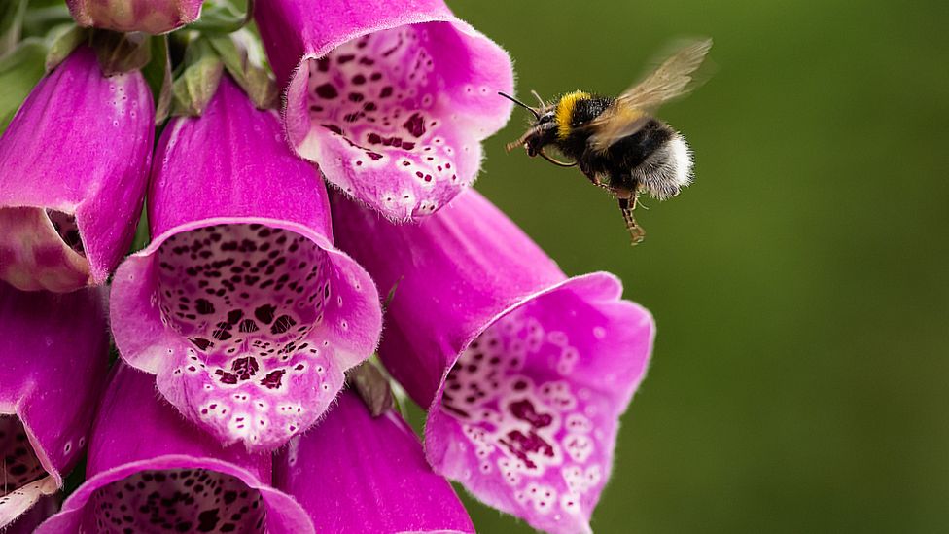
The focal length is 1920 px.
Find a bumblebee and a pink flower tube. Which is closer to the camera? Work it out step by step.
Bumblebee: at (621, 134), depth ≈ 22.2 cm
Pink flower tube: at (242, 280), depth ≈ 19.1 cm
Compare the depths: 19.1 < 22.2
Closer: pink flower tube
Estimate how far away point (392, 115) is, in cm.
19.6
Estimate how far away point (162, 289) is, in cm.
18.8
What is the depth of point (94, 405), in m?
0.190
